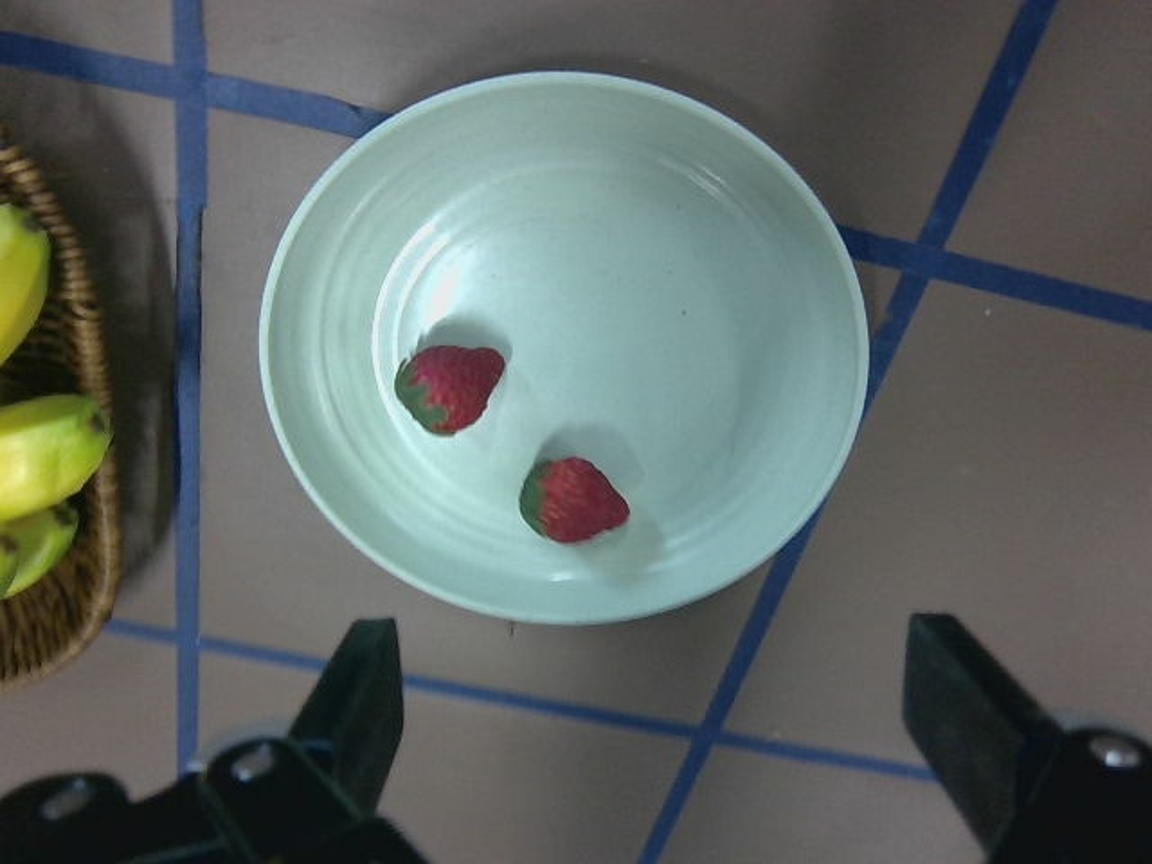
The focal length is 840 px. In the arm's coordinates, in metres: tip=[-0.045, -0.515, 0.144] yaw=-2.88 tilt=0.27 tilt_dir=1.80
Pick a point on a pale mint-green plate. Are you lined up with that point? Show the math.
Pale mint-green plate: at (589, 225)
Where the gripper would land: (635, 345)
Offset right in the image ≈ -0.015 m
Offset up in the image ≈ 0.041 m
Image right, in the arm's axes = (cos(yaw), sin(yaw)) = (cos(-2.88), sin(-2.88)) = (-0.966, -0.259)
Image up, in the arm's axes = (-sin(yaw), cos(yaw)) = (0.259, -0.966)
Move = offset right × image right + offset up × image up = -0.015 × (-0.966, -0.259) + 0.041 × (0.259, -0.966) = (0.025, -0.036) m
Target = tip + move = (-0.045, -0.515) + (0.025, -0.036) = (-0.020, -0.551) m
Length of the move = √(0.025² + (-0.036)²) = 0.044 m
Lined up (within 0.02 m)? 0.044 ≥ 0.02, so no
